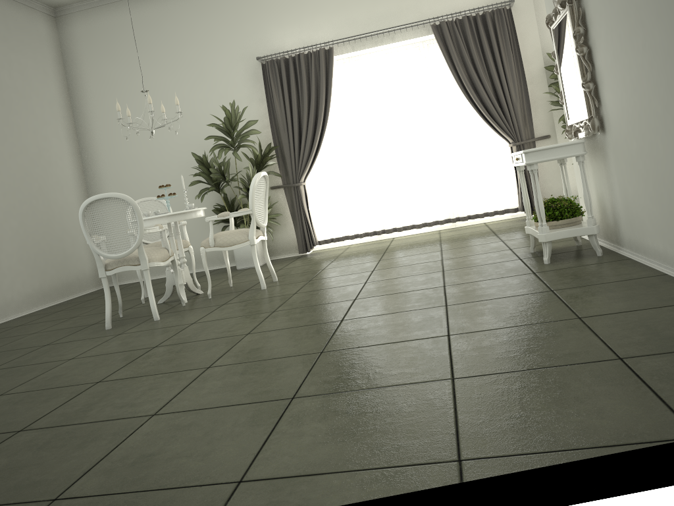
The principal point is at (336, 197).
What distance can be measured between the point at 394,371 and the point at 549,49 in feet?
20.6

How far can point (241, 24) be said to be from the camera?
7.81m

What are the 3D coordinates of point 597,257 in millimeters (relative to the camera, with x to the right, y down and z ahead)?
(1755, 404, 3918)

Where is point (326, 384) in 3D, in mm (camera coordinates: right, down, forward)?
(-44, 747, 2332)

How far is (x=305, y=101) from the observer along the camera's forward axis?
24.4 ft

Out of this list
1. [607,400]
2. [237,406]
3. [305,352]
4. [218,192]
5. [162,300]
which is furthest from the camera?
[218,192]

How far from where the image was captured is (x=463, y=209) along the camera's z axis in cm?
732

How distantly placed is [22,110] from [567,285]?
6751 mm

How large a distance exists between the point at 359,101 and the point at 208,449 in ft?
19.8

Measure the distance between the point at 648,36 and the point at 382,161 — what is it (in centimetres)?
477

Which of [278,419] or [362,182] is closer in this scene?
[278,419]

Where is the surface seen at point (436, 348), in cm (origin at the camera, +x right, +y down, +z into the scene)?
(43, 66, 254)

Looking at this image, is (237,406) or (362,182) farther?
(362,182)

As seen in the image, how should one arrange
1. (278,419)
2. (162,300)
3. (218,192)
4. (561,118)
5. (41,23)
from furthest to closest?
(41,23)
(218,192)
(561,118)
(162,300)
(278,419)

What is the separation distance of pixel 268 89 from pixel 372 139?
1528 mm

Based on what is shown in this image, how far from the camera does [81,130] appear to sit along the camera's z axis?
826 cm

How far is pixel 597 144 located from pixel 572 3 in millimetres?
980

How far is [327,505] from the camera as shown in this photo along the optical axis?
4.69ft

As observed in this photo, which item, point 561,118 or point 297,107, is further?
point 297,107

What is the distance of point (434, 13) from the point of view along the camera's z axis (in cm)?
739

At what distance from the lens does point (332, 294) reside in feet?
14.2

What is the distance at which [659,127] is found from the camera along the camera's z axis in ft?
9.68

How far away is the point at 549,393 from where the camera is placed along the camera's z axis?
1.86 metres
